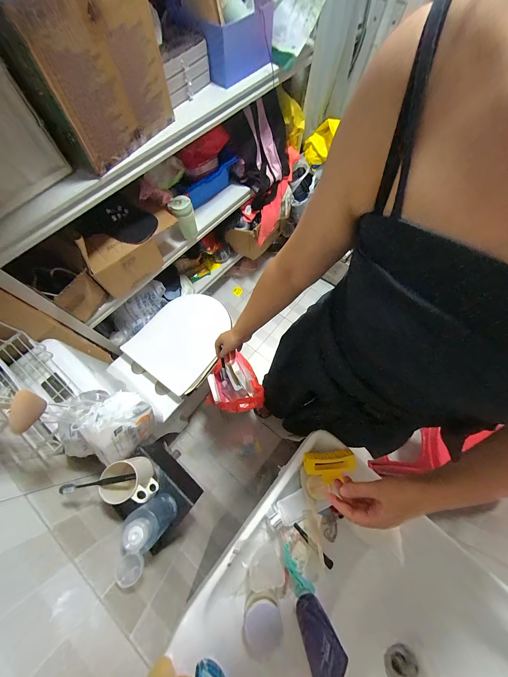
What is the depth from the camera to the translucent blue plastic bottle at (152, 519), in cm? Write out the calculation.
Opposite edges: (170, 495), (123, 552)
Actual span across the line of sight ~ 15.7 cm
Span in the image = sqrt((170 - 123)**2 + (552 - 495)**2) = 74 px
Focal length ~ 240 px
Distance from the camera = focal length * actual span / span in the image = 240 * 15.7 / 74 = 50.9 cm
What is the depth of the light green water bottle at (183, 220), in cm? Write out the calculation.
Opposite edges: (172, 198), (195, 239)
Actual span across the line of sight ~ 19.1 cm
Span in the image = sqrt((195 - 172)**2 + (239 - 198)**2) = 47 px
Distance from the camera = focal length * actual span / span in the image = 240 * 19.1 / 47 = 97.5 cm
